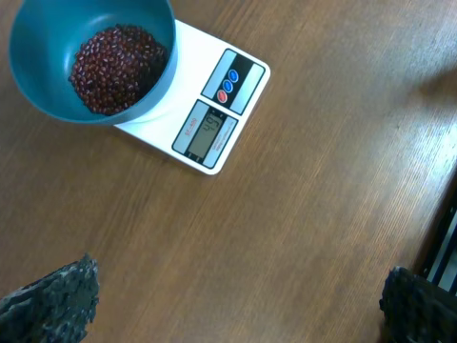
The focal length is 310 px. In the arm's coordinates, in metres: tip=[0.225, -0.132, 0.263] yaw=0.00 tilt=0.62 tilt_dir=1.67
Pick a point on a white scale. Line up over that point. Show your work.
White scale: pixel (201, 113)
Spot straight below the gripper: (260, 237)
Gap right in the picture ≈ -0.070 m
Gap up in the picture ≈ 0.143 m
Picture right, in the arm's axes = (cos(yaw), sin(yaw)) = (cos(0.00), sin(0.00)) = (1.000, 0.000)
Picture up, in the arm's axes = (-sin(yaw), cos(yaw)) = (0.000, 1.000)
Move = gap right × picture right + gap up × picture up = -0.070 × (1.000, 0.000) + 0.143 × (0.000, 1.000) = (-0.070, 0.143) m
Target = tip + move = (0.225, -0.132) + (-0.070, 0.143) = (0.155, 0.011) m
Distance to move = √((-0.070)² + 0.143²) = 0.159 m
Already lined up (within 0.02 m)? 0.159 ≥ 0.02, so no
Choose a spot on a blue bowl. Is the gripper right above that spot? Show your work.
Blue bowl: pixel (55, 25)
Spot straight below the gripper: (260, 237)
Gap right in the picture ≈ -0.224 m
Gap up in the picture ≈ 0.228 m
Picture right, in the arm's axes = (cos(yaw), sin(yaw)) = (cos(0.00), sin(0.00)) = (1.000, 0.000)
Picture up, in the arm's axes = (-sin(yaw), cos(yaw)) = (0.000, 1.000)
Move = gap right × picture right + gap up × picture up = -0.224 × (1.000, 0.000) + 0.228 × (0.000, 1.000) = (-0.224, 0.228) m
Target = tip + move = (0.225, -0.132) + (-0.224, 0.228) = (0.001, 0.096) m
Distance to move = √((-0.224)² + 0.228²) = 0.320 m
Lined up (within 0.02 m)? 0.320 ≥ 0.02, so no
